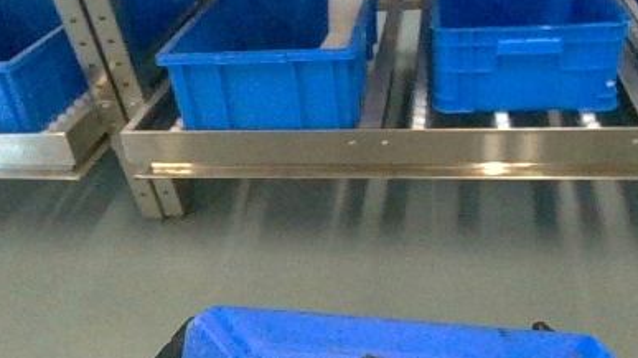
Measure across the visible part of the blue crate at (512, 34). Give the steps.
Real span ~ 31.4 cm
Edge pixels: (433, 37), (626, 32)
Span in pixels = sqrt((626 - 433)**2 + (37 - 32)**2) = 193 px
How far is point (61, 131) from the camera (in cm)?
132.6
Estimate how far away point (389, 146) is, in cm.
117.6
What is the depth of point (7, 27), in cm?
178.2
